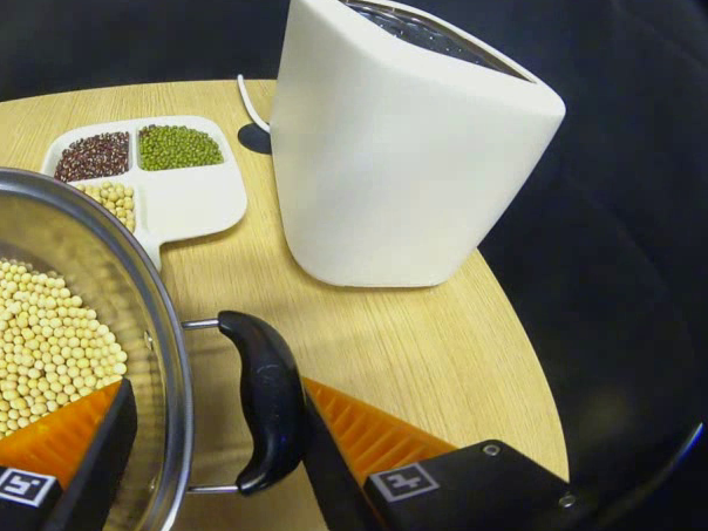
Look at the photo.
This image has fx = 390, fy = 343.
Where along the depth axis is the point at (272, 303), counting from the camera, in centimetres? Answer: It's roughly 18.9 cm from the lens.
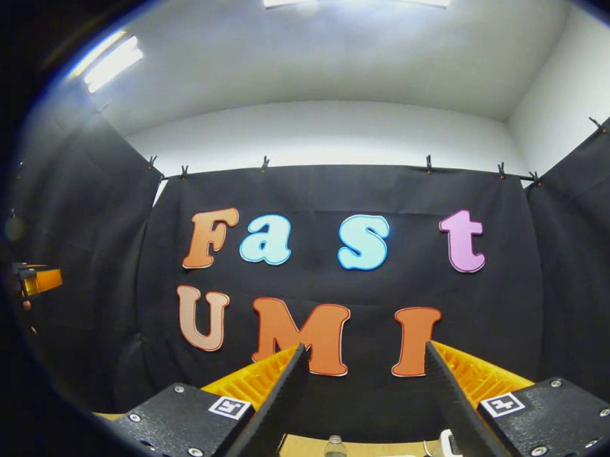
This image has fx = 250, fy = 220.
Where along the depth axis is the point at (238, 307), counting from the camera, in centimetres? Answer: It's roughly 84.7 cm from the lens.
